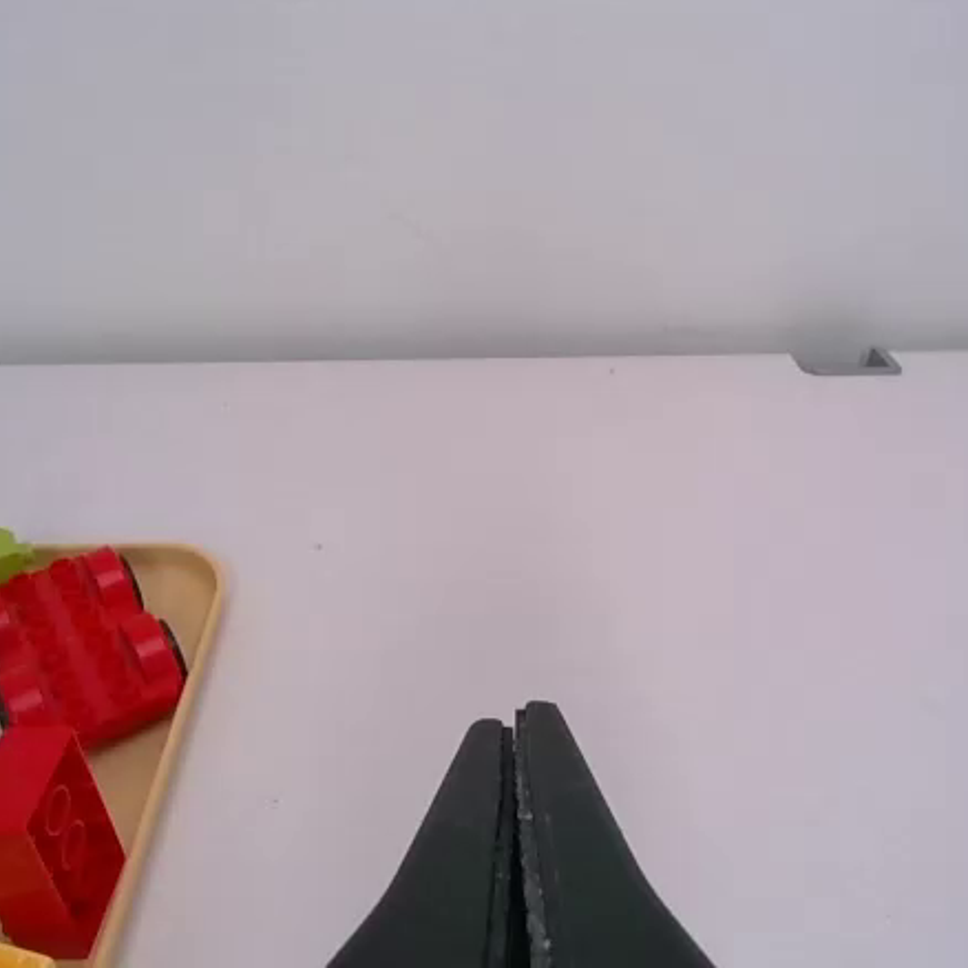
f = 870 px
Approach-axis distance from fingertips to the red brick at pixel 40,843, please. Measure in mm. about 87 mm
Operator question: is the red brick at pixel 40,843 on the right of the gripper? no
